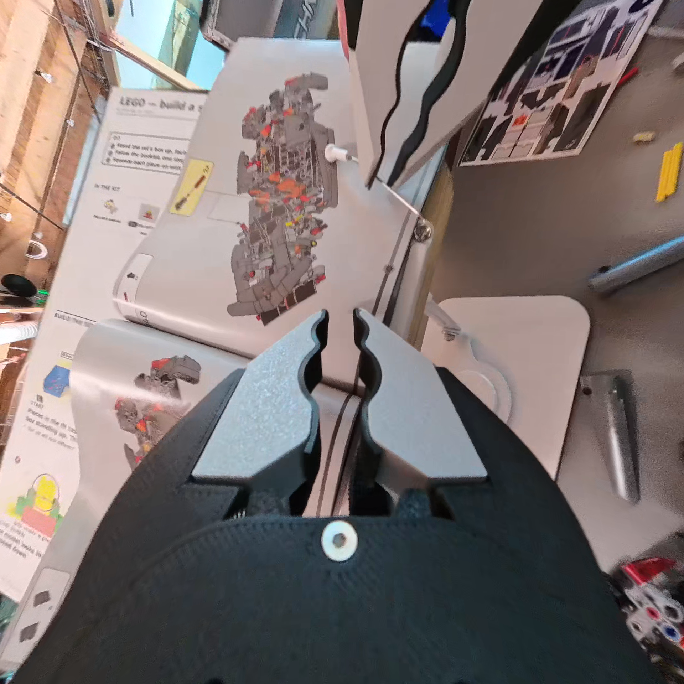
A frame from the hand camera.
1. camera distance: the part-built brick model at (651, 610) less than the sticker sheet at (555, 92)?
Yep.
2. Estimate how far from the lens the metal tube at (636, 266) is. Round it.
21 cm.
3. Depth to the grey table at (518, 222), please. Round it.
31 cm.
